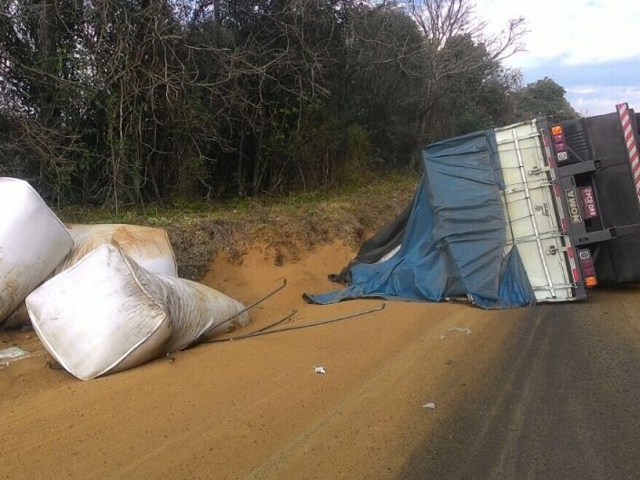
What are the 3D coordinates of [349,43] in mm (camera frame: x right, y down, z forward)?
(767, -5289, 16622)

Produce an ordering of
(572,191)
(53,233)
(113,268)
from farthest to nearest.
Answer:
(572,191) > (53,233) > (113,268)

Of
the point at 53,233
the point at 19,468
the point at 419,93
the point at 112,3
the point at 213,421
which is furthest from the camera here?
the point at 419,93

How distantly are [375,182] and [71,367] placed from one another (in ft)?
53.3

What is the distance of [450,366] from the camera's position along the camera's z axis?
18.6ft

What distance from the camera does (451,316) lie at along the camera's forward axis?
305 inches

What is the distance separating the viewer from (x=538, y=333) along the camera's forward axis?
686cm

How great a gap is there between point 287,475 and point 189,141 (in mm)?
9944

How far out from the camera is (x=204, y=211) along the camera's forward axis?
1211cm

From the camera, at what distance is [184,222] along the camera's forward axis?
33.2ft

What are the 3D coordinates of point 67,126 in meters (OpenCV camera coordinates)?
(-4.73, -2.13, 11.27)

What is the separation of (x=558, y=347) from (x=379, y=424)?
2791mm

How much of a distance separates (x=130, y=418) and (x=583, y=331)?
194 inches

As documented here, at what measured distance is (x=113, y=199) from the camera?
1170 cm

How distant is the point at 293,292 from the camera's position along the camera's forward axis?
31.3 ft

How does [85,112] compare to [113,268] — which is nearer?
[113,268]

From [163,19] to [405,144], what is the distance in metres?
16.6

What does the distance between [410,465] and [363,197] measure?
1271 centimetres

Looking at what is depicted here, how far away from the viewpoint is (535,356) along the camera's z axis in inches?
235

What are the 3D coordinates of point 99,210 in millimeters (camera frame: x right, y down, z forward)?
(-4140, -546, 11341)

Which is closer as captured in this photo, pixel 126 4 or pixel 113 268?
pixel 113 268

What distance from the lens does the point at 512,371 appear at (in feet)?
18.1

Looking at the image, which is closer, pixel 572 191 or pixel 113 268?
pixel 113 268
